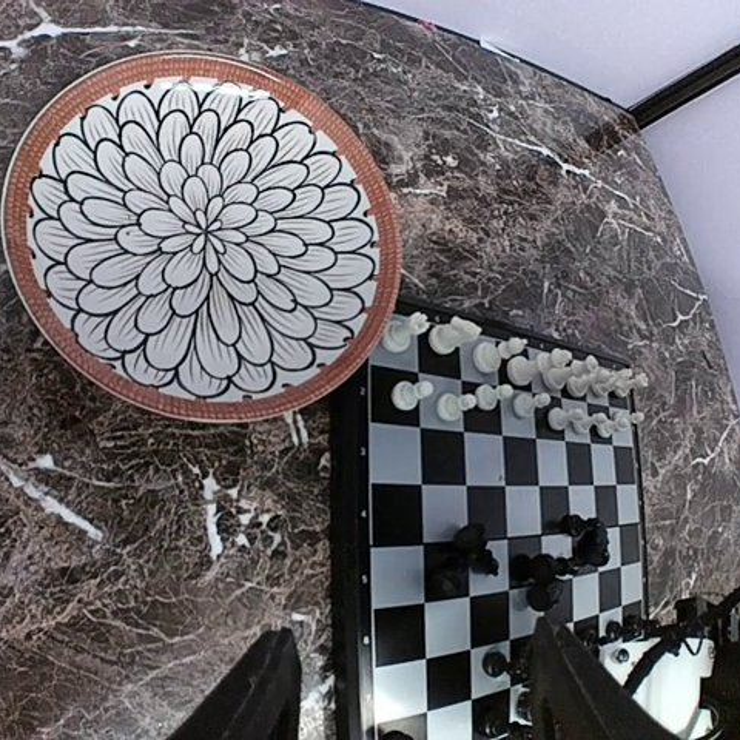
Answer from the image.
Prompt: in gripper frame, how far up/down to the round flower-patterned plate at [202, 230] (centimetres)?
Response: Up 5.1 centimetres.

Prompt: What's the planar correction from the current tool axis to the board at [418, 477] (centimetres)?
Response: Right 0.5 centimetres, down 8.0 centimetres.

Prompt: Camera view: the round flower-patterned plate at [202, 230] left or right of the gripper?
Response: Left.

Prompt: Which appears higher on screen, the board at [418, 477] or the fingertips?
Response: The board at [418, 477].

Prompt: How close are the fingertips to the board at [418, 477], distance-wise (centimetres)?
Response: 19.0 centimetres.

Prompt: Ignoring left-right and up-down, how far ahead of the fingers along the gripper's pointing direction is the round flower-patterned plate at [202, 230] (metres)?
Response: 0.196 metres.

